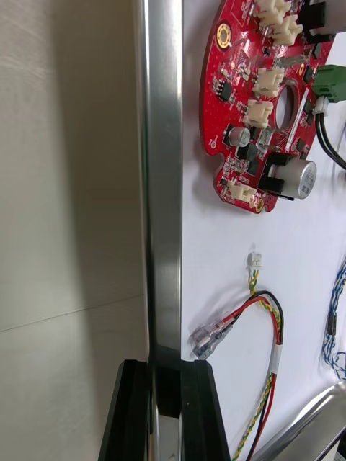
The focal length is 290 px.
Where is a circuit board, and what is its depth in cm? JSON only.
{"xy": [249, 47], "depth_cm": 11.1}
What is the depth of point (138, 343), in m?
0.148
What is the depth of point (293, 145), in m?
0.149
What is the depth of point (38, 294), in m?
0.113
